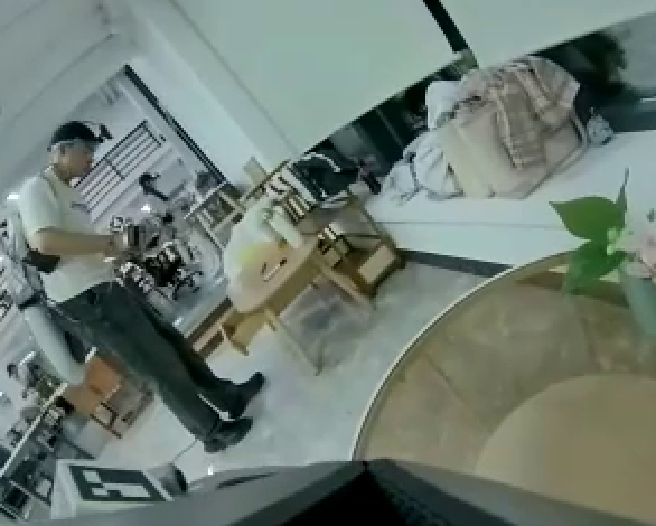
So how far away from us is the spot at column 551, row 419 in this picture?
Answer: 0.50 m, roughly.
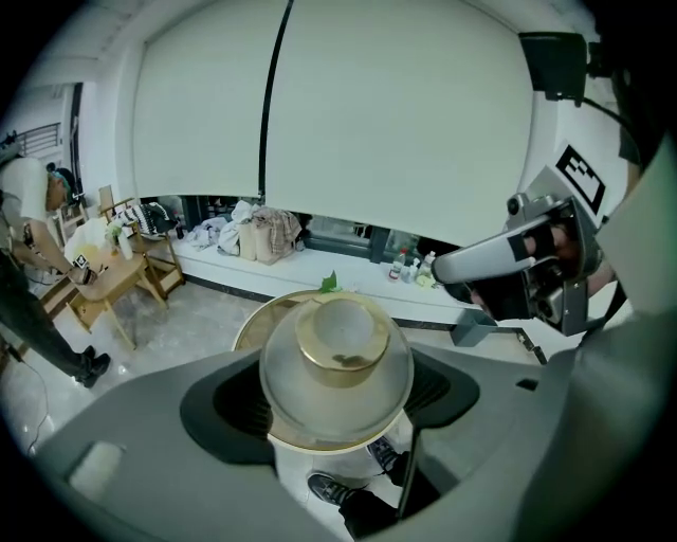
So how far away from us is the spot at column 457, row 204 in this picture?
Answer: 0.84 m, roughly.
